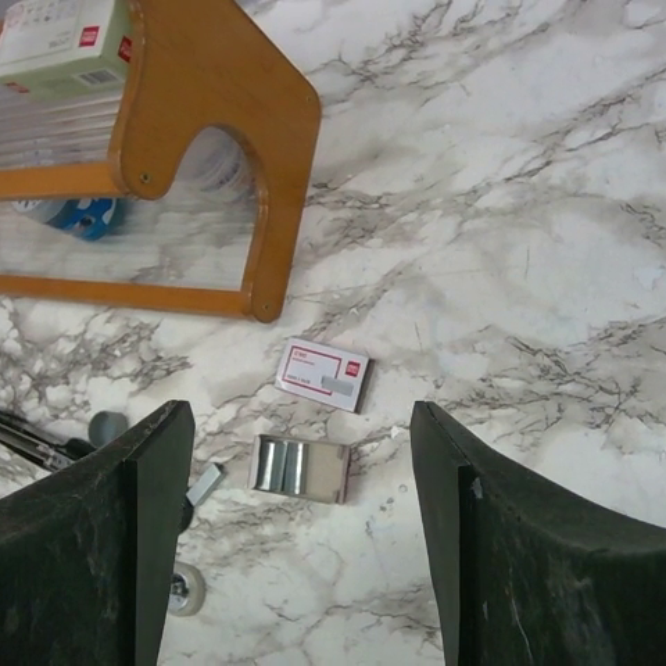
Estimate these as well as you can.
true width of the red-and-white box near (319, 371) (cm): 3.8
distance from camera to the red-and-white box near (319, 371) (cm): 42.5
